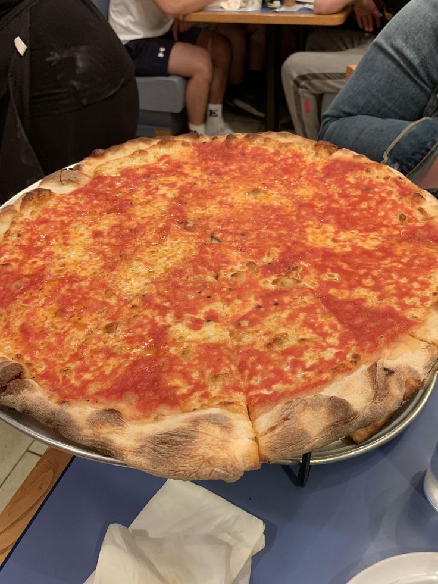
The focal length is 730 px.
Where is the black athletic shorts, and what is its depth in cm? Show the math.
Location: (157, 51)
Opposite edges: (134, 63), (202, 29)
Span in pixels = √((202 − 134)² + (63 − 29)²) = 76 px
Actual span ≈ 35.3 cm
Depth = focal length × actual span ÷ span in pixels = 730 × 35.3 ÷ 76 = 339.1 cm
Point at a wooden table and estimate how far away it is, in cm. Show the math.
Location: (271, 38)
Opposite edges: (185, 18), (342, 23)
Span in pixels = √((342 − 185)² + (23 − 18)²) = 157 px
Actual span ≈ 69.3 cm
Depth = focal length × actual span ÷ span in pixels = 730 × 69.3 ÷ 157 = 322.2 cm
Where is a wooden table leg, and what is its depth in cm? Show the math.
Location: (271, 77)
Opposite edges: (271, 129), (272, 24)
Span in pixels = √((272 − 271)² + (129 − 24)²) = 105 px
Actual span ≈ 51.4 cm
Depth = focal length × actual span ÷ span in pixels = 730 × 51.4 ÷ 105 = 357.4 cm
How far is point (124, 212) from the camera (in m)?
2.039
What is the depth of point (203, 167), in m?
2.152
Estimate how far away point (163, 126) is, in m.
3.589
